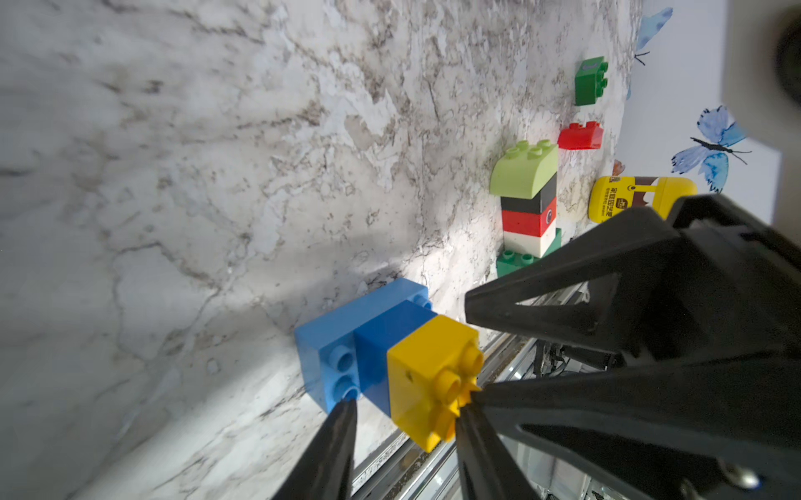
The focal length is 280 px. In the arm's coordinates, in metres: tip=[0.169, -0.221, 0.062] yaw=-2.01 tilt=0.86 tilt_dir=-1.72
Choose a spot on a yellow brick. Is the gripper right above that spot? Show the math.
Yellow brick: pixel (424, 371)
Going straight down, the gripper lands at: (403, 413)
Error right in the picture ≈ 0.000 m
Error up in the picture ≈ 0.019 m
Picture right, in the arm's axes = (cos(yaw), sin(yaw)) = (cos(-2.01), sin(-2.01)) = (-0.425, -0.905)
Picture up, in the arm's axes = (-sin(yaw), cos(yaw)) = (0.905, -0.425)
Move = error right × picture right + error up × picture up = 0.000 × (-0.425, -0.905) + 0.019 × (0.905, -0.425) = (0.017, -0.008) m
New position = tip + move = (0.169, -0.221) + (0.017, -0.008) = (0.186, -0.229) m
Distance to move = √(0.017² + (-0.008)²) = 0.019 m
Lined up (within 0.02 m)? 0.019 < 0.02, so yes
